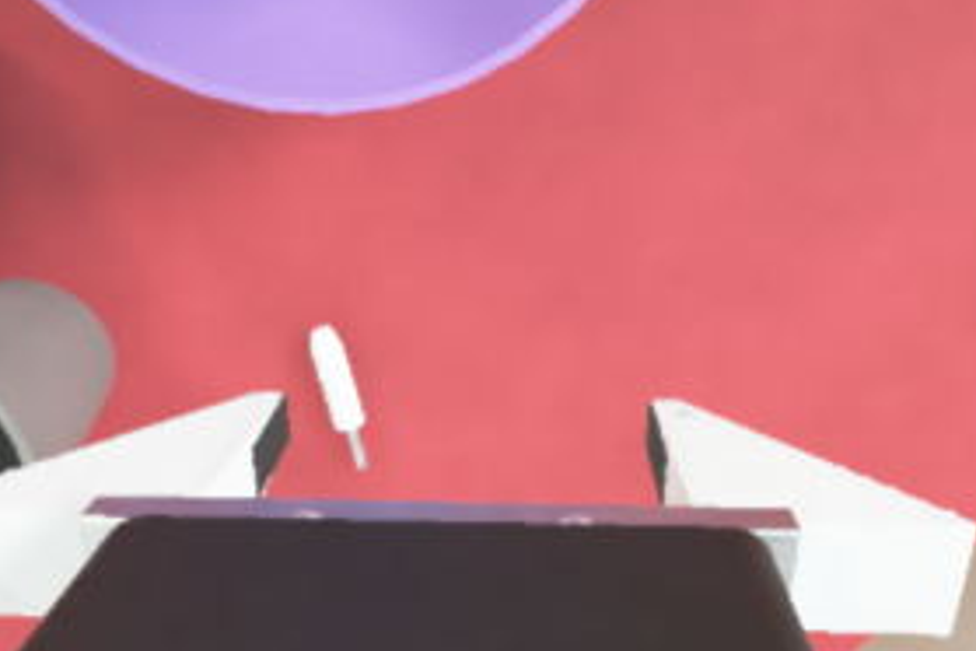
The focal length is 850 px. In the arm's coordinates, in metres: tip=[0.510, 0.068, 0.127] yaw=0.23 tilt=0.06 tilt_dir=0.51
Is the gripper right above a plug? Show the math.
Plug: pixel (337, 390)
Spot straight below the gripper: (472, 233)
Error right in the picture ≈ -0.046 m
Error up in the picture ≈ -0.052 m
Picture right, in the arm's axes = (cos(yaw), sin(yaw)) = (cos(0.23), sin(0.23)) = (0.974, 0.228)
Picture up, in the arm's axes = (-sin(yaw), cos(yaw)) = (-0.228, 0.974)
Move = error right × picture right + error up × picture up = -0.046 × (0.974, 0.228) + (-0.052) × (-0.228, 0.974) = (-0.033, -0.061) m
New position = tip + move = (0.510, 0.068) + (-0.033, -0.061) = (0.477, 0.007) m
Distance to move = √((-0.033)² + (-0.061)²) = 0.069 m
Lined up (within 0.02 m)? 0.069 ≥ 0.02, so no
